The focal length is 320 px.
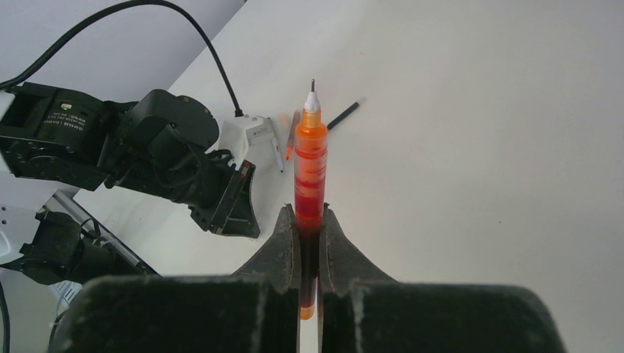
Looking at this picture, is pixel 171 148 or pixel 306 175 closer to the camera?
pixel 306 175

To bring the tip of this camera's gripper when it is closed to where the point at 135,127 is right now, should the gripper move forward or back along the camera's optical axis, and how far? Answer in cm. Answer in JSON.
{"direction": "forward", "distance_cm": 12.5}

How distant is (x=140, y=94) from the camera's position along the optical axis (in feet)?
2.620

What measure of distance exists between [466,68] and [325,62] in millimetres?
262

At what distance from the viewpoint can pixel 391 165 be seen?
0.460 meters

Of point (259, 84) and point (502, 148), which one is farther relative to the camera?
point (259, 84)

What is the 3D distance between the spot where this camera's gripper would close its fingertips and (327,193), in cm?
32.4

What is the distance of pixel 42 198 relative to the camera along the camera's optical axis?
2.314 ft

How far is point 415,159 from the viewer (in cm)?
45.2

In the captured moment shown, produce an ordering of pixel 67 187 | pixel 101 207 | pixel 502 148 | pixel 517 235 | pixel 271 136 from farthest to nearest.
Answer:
pixel 67 187, pixel 101 207, pixel 271 136, pixel 502 148, pixel 517 235

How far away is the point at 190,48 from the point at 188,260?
627mm

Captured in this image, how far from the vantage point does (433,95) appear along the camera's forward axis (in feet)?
1.641

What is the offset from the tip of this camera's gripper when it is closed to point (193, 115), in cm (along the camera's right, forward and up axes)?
(-11.3, 15.1, 7.5)

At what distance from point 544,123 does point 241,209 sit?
417 millimetres

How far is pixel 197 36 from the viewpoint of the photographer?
2.862 ft

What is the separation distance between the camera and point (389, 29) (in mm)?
619

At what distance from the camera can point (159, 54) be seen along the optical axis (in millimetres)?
805

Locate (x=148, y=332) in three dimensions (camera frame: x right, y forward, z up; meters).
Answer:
(-0.016, 0.031, -0.015)

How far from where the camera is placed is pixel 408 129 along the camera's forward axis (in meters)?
0.482

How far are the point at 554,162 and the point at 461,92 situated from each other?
166 millimetres

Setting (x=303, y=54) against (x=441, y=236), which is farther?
(x=303, y=54)

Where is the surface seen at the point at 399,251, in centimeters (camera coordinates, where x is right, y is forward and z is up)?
(10.5, 39.3, -9.3)

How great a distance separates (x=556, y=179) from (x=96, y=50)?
34.74 inches

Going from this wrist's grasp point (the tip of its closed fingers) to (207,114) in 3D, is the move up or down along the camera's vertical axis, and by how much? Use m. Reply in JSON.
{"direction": "up", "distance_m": 0.079}

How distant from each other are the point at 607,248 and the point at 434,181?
0.187 m

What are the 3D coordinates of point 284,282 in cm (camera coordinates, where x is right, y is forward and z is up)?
(-0.7, 6.9, -2.3)

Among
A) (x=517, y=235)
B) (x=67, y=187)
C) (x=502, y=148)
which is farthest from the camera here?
(x=67, y=187)
